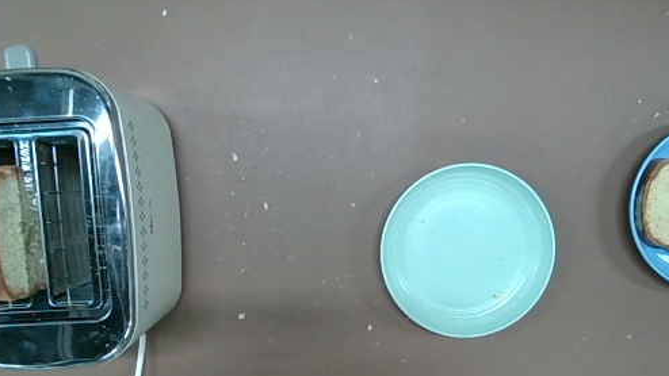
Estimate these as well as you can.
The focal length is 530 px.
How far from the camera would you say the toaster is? Close to 16.4 in.
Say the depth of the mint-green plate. Its depth is about 23.7 in.
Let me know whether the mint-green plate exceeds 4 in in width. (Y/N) Y
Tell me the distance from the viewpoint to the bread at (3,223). Around 15.4 in.
